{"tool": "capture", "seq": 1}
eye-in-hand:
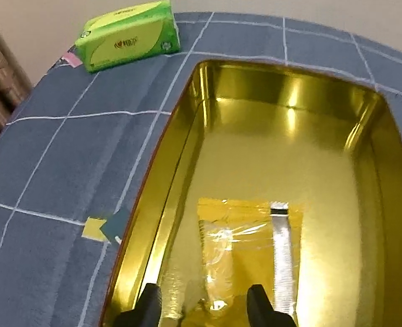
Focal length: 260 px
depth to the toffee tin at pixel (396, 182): 15.6 cm
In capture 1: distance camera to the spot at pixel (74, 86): 32.2 cm
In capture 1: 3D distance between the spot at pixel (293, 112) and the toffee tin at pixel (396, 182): 12.0 cm
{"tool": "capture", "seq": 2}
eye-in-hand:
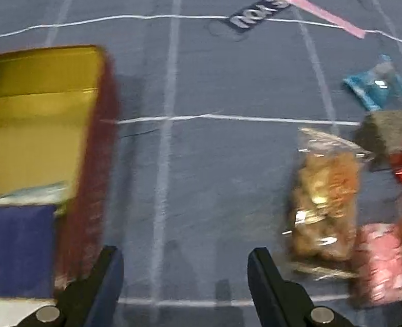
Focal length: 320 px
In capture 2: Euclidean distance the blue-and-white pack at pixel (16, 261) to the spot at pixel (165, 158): 11.5 cm
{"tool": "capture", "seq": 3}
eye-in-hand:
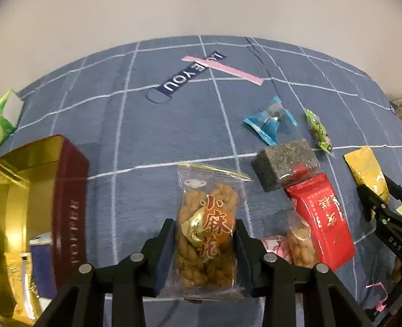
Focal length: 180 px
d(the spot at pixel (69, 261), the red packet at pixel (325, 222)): 23.2 cm
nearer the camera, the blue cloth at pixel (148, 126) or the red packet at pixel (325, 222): the red packet
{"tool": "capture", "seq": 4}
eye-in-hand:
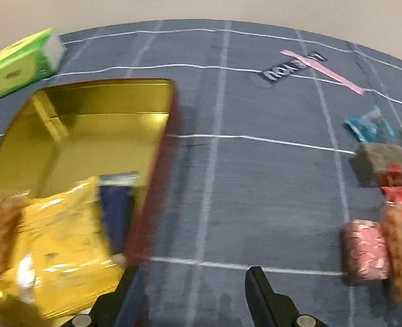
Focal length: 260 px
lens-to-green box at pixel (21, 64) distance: 31.6 cm
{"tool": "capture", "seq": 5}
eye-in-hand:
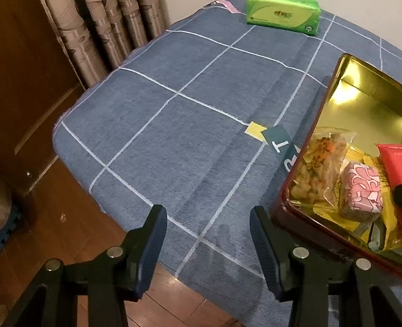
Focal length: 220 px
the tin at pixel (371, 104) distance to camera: 22.9 cm
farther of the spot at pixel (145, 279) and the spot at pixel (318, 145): the spot at pixel (318, 145)
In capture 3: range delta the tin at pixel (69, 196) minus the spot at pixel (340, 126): -8.6 cm
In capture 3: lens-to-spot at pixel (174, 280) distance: 10.1 cm
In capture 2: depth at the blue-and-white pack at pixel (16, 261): 15.2 cm
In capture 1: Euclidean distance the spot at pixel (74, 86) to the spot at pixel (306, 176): 31.4 cm
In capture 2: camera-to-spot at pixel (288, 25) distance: 28.1 cm
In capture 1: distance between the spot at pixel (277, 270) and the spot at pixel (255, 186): 7.4 cm
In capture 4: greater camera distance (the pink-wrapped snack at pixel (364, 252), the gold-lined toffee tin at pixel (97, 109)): the gold-lined toffee tin
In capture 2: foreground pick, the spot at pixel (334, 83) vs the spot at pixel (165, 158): the spot at pixel (165, 158)
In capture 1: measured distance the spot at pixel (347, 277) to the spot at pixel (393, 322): 4.9 cm
